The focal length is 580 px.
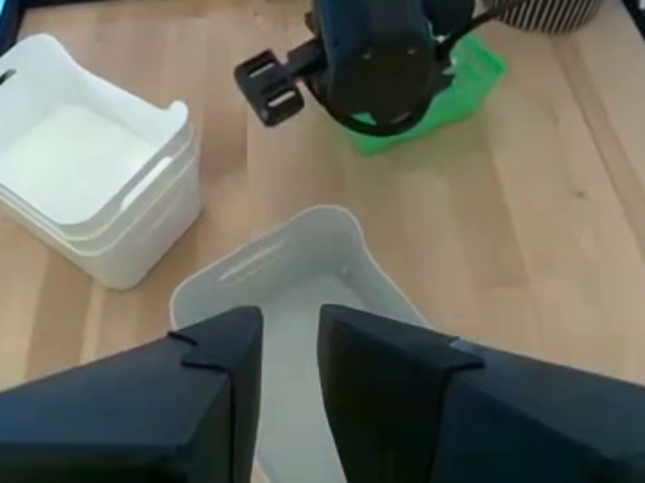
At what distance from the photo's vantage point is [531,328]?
0.51m

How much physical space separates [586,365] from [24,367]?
18.19 inches

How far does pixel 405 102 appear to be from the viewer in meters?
0.36

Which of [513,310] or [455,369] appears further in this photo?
[513,310]

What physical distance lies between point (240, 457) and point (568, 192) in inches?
22.81

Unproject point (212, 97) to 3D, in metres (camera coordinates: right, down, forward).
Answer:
(-0.128, -0.167, 0.657)

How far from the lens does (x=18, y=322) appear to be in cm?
49.0

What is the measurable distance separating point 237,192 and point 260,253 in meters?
0.17

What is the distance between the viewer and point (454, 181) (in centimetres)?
59.1

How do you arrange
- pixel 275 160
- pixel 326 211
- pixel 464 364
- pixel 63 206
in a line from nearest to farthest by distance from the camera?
1. pixel 464 364
2. pixel 326 211
3. pixel 63 206
4. pixel 275 160

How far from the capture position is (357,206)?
0.57 metres

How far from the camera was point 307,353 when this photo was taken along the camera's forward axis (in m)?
0.48

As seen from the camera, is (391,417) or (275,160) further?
(275,160)

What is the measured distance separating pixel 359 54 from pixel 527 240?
30.4cm

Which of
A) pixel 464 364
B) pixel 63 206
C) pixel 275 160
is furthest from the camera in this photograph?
pixel 275 160

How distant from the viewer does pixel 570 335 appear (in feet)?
1.67

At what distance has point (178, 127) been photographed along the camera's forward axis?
44.4 cm

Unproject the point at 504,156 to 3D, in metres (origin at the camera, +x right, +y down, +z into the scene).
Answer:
(0.178, -0.085, 0.611)

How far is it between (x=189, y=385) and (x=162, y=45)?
0.73m

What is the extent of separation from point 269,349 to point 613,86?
18.82 inches

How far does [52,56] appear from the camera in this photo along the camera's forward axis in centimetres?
51.3

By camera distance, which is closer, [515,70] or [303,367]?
[303,367]

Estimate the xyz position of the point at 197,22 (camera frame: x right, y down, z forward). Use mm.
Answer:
(-163, -287, 737)
